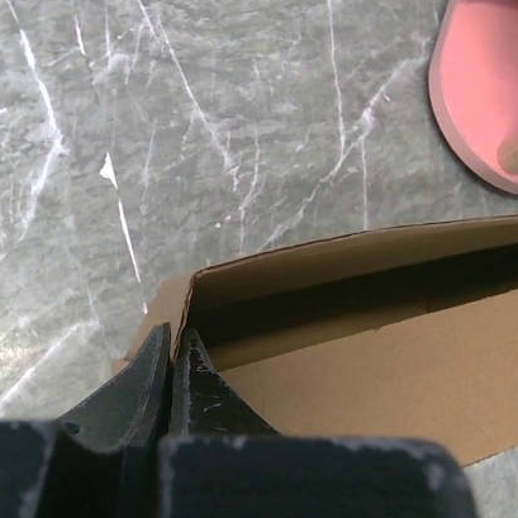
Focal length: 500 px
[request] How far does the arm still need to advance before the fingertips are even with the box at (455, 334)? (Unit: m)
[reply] 0.035 m
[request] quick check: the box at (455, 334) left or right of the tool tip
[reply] Right
